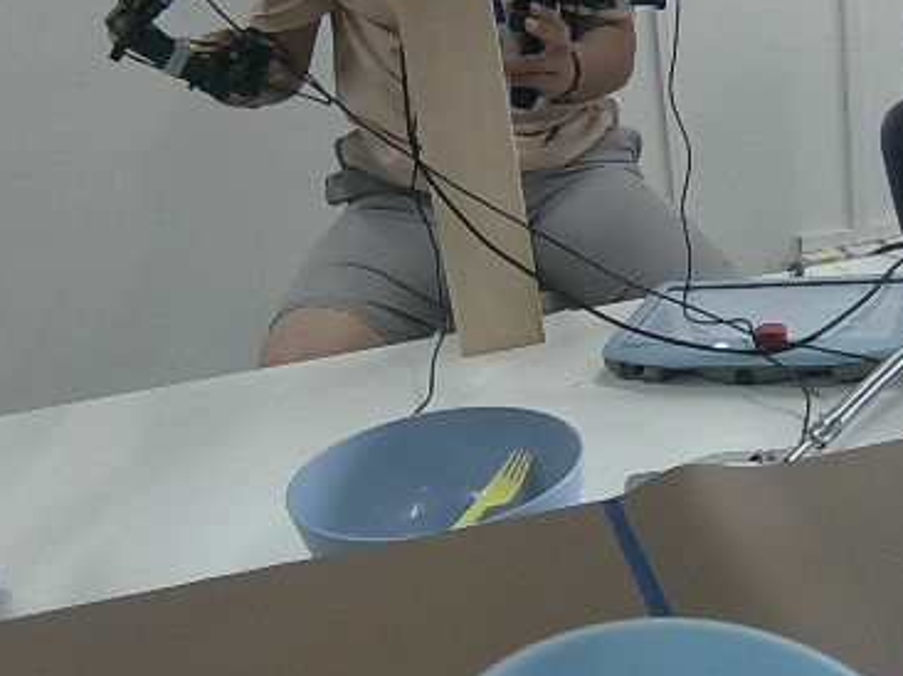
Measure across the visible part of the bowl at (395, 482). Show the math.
True span ≈ 19.6 cm
Edge pixels: (286, 502), (581, 442)
Apparent span = √((581 − 286)² + (502 − 442)²) = 301 px
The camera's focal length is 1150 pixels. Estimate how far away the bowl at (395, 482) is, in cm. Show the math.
Distance from the camera = focal length × true span ÷ apparent span = 1150 × 19.6 ÷ 301 = 74.9 cm
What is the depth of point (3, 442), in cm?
117.6
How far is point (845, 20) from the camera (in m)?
2.50
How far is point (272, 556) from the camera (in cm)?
87.6
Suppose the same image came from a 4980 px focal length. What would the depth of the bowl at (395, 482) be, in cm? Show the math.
Distance from the camera = focal length × true span ÷ apparent span = 4980 × 19.6 ÷ 301 = 324.3 cm
